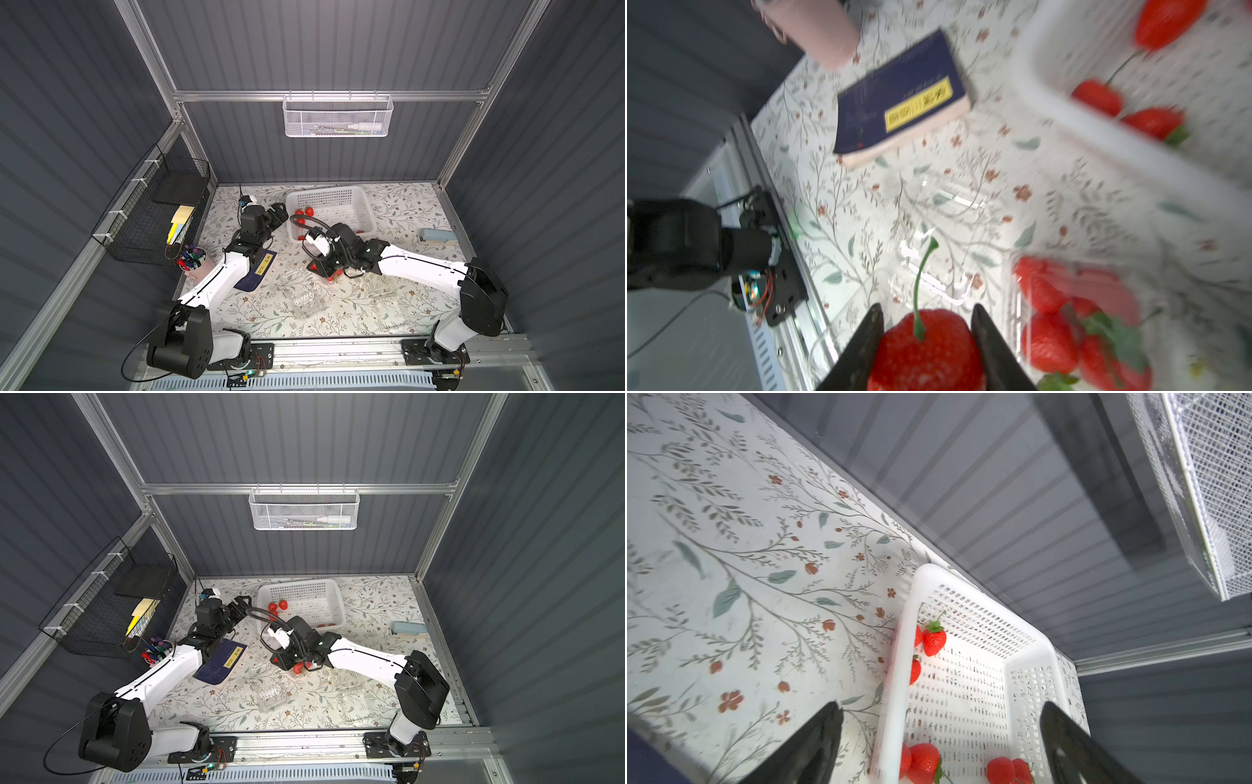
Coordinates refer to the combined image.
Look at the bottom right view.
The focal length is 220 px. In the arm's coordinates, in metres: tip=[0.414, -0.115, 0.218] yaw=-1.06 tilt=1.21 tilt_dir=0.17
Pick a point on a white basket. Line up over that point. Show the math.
White basket: pixel (900, 663)
Going straight down, the gripper lands at: (808, 735)
Error right in the image ≈ 0.037 m
Error up in the image ≈ 0.049 m
Image right, in the arm's axes = (cos(yaw), sin(yaw)) = (cos(-1.06), sin(-1.06)) = (0.489, -0.872)
Image up, in the arm's axes = (-sin(yaw), cos(yaw)) = (0.872, 0.489)
Move = error right × image right + error up × image up = 0.037 × (0.489, -0.872) + 0.049 × (0.872, 0.489) = (0.061, -0.008) m
New position = tip + move = (0.414, -0.115) + (0.061, -0.008) = (0.475, -0.123) m
Distance to move = √(0.061² + (-0.008)²) = 0.062 m
Already lined up (within 0.02 m)? 0.062 ≥ 0.02, so no
